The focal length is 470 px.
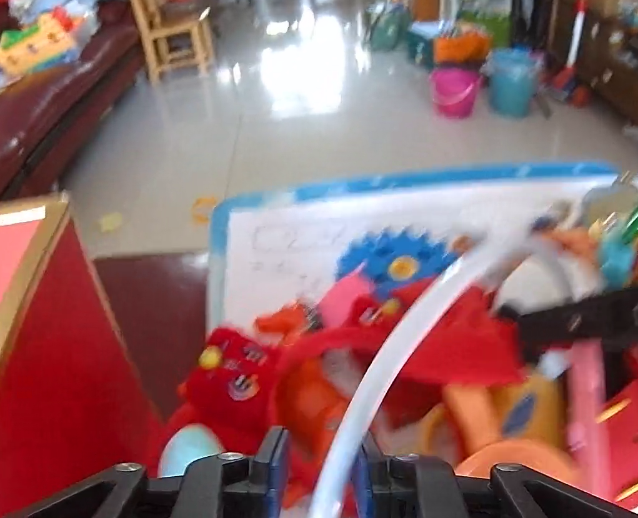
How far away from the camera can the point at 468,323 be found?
0.979 ft

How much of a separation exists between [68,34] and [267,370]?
189.7 cm

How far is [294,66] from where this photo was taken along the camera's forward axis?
92.60 inches

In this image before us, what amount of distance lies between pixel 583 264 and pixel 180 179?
144.7 centimetres

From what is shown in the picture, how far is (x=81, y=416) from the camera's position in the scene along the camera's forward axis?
212 mm

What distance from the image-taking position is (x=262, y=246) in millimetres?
488

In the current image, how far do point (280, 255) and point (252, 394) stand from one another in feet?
0.744

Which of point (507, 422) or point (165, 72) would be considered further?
point (165, 72)

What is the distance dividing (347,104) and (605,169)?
145.5 centimetres

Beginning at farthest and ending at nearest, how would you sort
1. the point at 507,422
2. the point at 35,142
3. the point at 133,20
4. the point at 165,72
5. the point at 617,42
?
the point at 165,72, the point at 133,20, the point at 617,42, the point at 35,142, the point at 507,422

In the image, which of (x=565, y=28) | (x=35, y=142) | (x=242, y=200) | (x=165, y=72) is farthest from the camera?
(x=165, y=72)

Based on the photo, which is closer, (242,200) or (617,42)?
(242,200)

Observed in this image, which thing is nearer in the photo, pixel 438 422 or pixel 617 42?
pixel 438 422

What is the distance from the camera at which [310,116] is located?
1.847 m

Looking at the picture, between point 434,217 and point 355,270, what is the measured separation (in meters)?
0.141

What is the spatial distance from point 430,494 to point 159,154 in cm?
182.2

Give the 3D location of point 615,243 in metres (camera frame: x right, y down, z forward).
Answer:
(0.227, -0.020, 0.310)

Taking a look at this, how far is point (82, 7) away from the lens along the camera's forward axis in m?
1.802

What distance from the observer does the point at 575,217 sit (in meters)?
0.382

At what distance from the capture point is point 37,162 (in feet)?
4.304

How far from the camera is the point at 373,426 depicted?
0.319 m

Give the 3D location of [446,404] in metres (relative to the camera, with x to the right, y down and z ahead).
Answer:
(0.080, 0.089, 0.274)

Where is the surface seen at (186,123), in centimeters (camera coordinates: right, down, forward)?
(-56.5, -59.7, 191.7)
